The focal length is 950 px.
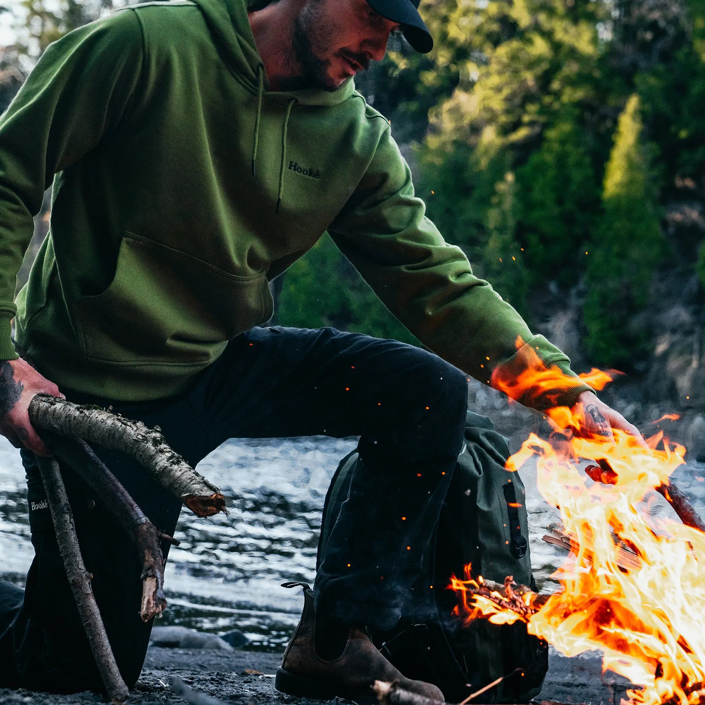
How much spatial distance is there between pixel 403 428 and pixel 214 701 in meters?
1.01

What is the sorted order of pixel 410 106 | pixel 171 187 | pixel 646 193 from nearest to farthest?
pixel 171 187 → pixel 646 193 → pixel 410 106

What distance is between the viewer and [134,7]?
8.91 feet

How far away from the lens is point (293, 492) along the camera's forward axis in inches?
446

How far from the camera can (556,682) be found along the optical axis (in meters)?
4.18

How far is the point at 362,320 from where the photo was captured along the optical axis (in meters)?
27.3

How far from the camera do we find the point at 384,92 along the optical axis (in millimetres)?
38577

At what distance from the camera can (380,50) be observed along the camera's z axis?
119 inches

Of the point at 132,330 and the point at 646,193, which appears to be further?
the point at 646,193

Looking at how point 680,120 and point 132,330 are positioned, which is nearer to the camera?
point 132,330

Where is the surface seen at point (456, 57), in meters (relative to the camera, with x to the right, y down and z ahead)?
(4.09, -11.54, 36.89)

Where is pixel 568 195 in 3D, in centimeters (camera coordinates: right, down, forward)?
(692, -501, 3020)

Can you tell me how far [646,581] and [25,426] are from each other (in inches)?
71.1

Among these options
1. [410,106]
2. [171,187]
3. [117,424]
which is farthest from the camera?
[410,106]

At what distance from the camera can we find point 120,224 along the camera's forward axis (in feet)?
9.34

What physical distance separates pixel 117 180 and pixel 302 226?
0.63 metres

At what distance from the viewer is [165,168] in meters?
2.83

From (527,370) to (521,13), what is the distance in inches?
1338

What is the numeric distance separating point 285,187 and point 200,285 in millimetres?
419

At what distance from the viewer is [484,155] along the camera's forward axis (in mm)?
31142

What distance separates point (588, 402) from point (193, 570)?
13.3 ft

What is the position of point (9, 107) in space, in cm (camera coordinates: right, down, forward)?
(-100, -72, 276)
